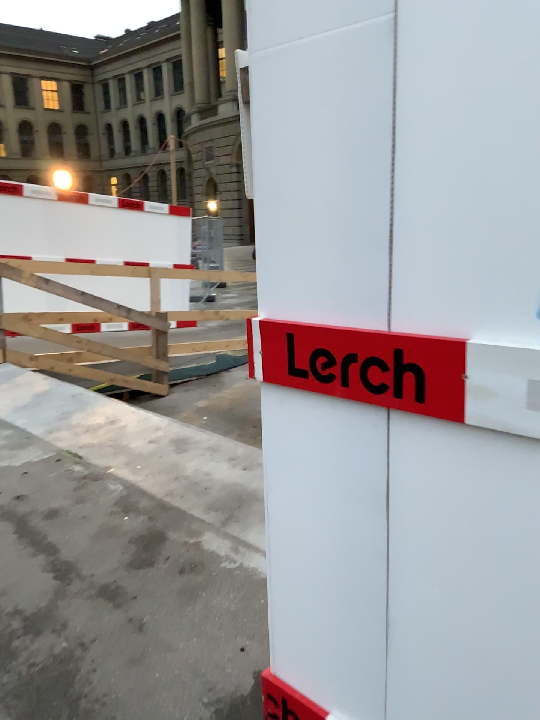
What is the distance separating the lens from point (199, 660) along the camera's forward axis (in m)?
1.84

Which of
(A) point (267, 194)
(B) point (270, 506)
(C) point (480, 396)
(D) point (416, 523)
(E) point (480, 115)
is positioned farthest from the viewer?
(B) point (270, 506)

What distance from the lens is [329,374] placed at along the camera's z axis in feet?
4.04

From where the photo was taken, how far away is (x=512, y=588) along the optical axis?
104 cm

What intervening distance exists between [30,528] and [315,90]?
2.33m

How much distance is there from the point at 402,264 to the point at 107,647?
1.58m

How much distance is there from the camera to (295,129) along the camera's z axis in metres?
1.19

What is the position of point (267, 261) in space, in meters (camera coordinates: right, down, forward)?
(0.00, -0.20, 1.33)

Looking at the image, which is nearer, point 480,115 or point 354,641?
point 480,115

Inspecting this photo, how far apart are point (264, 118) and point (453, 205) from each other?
0.49 m

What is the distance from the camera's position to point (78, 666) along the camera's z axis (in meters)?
1.84

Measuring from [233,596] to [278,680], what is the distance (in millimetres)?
589

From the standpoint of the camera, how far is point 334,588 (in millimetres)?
1356

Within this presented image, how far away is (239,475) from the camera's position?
10.2ft

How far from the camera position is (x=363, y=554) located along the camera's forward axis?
1285mm

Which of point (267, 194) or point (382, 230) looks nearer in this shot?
point (382, 230)

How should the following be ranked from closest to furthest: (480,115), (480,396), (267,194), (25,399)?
(480,115) < (480,396) < (267,194) < (25,399)

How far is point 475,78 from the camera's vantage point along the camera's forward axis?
0.92 m

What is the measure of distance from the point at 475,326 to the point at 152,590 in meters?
1.69

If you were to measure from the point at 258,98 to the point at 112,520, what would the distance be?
2056mm

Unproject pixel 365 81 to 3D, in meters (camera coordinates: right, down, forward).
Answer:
(0.17, -0.48, 1.07)

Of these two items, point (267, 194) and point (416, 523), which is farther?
point (267, 194)

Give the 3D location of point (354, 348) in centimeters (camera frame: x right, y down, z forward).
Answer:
(17, -1, 116)
